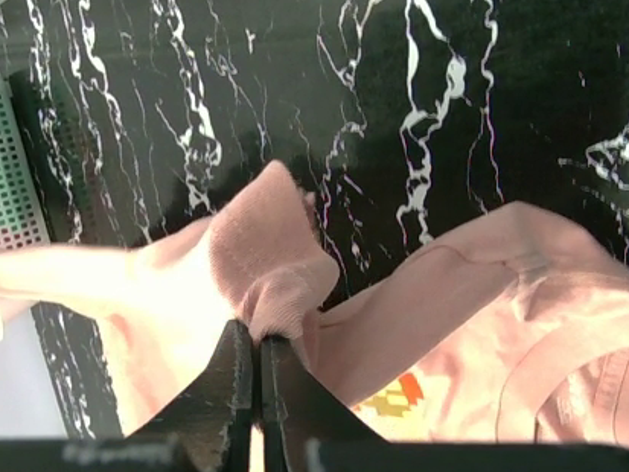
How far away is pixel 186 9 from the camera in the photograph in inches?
17.88

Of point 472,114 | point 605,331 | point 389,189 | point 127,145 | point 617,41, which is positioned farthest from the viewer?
point 127,145

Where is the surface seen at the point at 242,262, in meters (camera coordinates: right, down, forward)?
(-0.019, 0.007, 0.157)

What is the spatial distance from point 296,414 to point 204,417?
1.3 cm

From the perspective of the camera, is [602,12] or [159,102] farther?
[159,102]

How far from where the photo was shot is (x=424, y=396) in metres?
0.381

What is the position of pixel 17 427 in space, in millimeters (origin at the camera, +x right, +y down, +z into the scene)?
(-485, 312, 924)

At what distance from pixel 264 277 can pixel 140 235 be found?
0.468 m

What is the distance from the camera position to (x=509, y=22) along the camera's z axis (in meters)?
0.300

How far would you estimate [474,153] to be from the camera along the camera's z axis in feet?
1.083

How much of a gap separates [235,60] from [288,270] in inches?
12.47

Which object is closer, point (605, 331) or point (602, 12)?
point (602, 12)

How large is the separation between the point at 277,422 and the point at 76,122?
0.606 meters

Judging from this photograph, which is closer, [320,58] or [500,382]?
[500,382]

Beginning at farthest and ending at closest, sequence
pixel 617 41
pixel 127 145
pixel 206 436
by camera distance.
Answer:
pixel 127 145
pixel 617 41
pixel 206 436

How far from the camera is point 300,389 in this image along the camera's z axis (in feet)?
0.320

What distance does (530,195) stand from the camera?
0.316 meters

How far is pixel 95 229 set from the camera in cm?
65.5

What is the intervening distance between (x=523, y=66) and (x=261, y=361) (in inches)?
9.52

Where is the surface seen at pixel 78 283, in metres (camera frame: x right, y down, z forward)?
(-0.154, 0.031, 0.376)

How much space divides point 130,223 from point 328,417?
54.8cm

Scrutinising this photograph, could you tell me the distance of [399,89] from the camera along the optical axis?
0.350m

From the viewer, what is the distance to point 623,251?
293 millimetres
